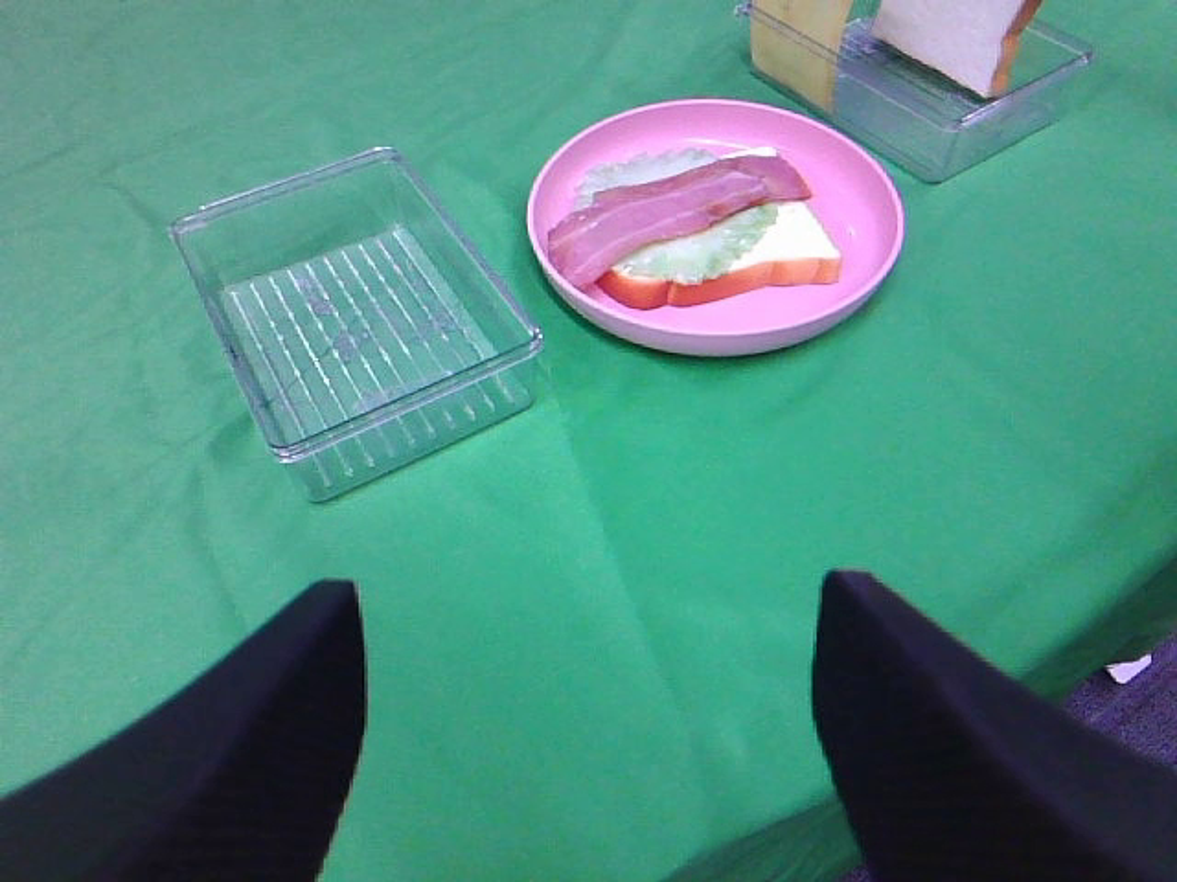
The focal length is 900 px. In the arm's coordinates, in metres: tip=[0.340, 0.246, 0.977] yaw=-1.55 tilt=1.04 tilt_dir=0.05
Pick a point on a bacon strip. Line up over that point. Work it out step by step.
Bacon strip: pixel (628, 219)
Where the gripper would land: below the image
Gap right in the image ≈ 0.020 m
Gap up in the image ≈ 0.348 m
Image right, in the arm's axes = (cos(yaw), sin(yaw)) = (cos(-1.55), sin(-1.55)) = (0.021, -1.000)
Image up, in the arm's axes = (-sin(yaw), cos(yaw)) = (1.000, 0.021)
Move = gap right × image right + gap up × image up = 0.020 × (0.021, -1.000) + 0.348 × (1.000, 0.021) = (0.348, -0.013) m
New position = tip + move = (0.340, 0.246) + (0.348, -0.013) = (0.688, 0.233) m
Length of the move = √(0.348² + (-0.013)²) = 0.348 m
Already lined up (within 0.02 m)? 0.348 ≥ 0.02, so no
